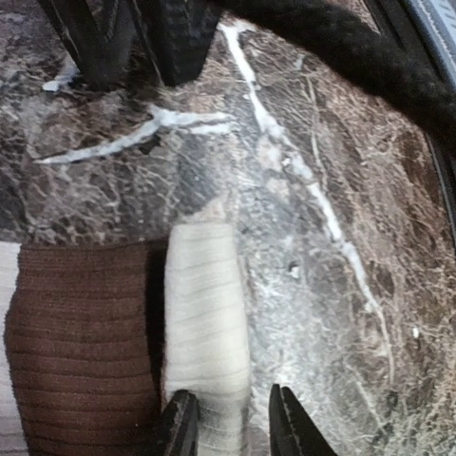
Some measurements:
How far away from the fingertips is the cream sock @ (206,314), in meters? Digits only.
0.031
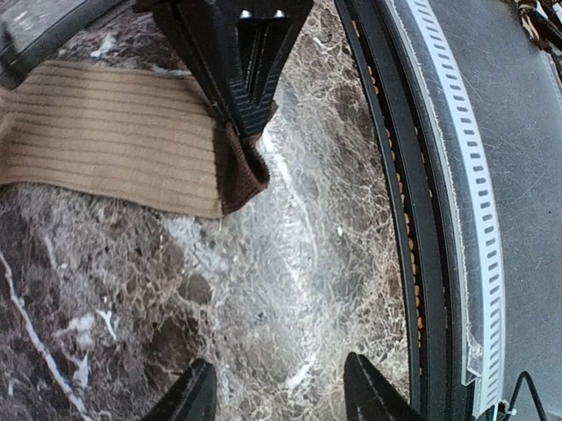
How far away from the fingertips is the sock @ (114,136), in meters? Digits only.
0.139
